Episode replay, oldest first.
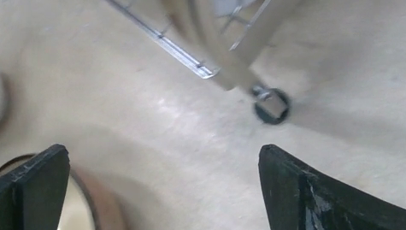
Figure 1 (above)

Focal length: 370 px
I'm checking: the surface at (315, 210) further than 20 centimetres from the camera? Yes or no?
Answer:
No.
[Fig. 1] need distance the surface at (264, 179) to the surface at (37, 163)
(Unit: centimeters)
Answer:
Close to 8.3 centimetres.
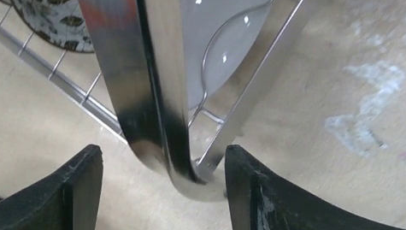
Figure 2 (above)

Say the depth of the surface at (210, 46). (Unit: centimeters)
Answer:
I'd say 21.3 centimetres.
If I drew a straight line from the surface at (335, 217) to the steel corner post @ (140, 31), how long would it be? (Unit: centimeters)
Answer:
6.2 centimetres
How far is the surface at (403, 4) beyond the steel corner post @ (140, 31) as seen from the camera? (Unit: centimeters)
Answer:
15.0 centimetres farther.
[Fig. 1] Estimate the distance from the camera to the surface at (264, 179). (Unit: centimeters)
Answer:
About 14.6 centimetres.
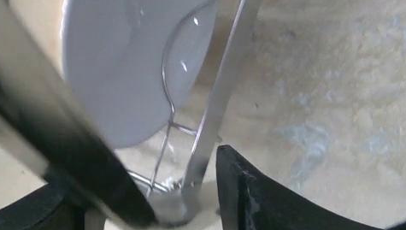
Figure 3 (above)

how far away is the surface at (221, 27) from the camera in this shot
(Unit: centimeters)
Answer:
25.2 centimetres from the camera.
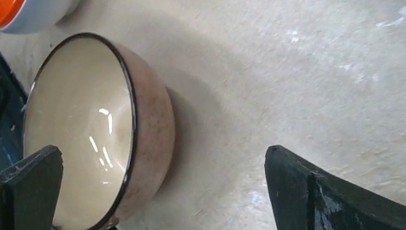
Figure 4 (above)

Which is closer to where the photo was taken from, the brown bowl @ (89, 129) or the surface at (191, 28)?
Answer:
The surface at (191, 28) is in front.
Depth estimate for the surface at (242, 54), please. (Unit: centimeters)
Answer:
The depth is 23.6 centimetres.
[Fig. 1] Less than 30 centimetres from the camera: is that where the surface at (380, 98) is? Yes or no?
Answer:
Yes.
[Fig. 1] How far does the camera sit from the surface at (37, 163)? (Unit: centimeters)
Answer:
The camera is 11.4 centimetres from the surface at (37, 163).
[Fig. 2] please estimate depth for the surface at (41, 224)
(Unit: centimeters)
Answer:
Somewhere near 7.3 centimetres.
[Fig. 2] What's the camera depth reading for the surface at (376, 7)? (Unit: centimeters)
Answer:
24.8 centimetres or so.
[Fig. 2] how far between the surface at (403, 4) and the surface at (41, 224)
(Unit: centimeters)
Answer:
Close to 25.0 centimetres.
